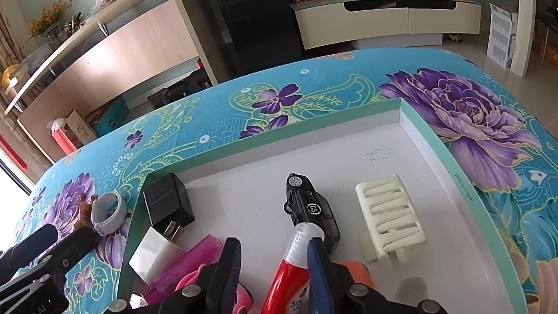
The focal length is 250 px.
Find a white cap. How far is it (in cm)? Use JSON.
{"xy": [305, 232], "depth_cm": 13.6}
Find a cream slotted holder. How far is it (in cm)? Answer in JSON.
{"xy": [396, 231], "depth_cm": 12.0}
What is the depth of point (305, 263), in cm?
13.1
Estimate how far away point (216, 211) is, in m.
0.229
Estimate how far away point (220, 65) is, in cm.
109.1
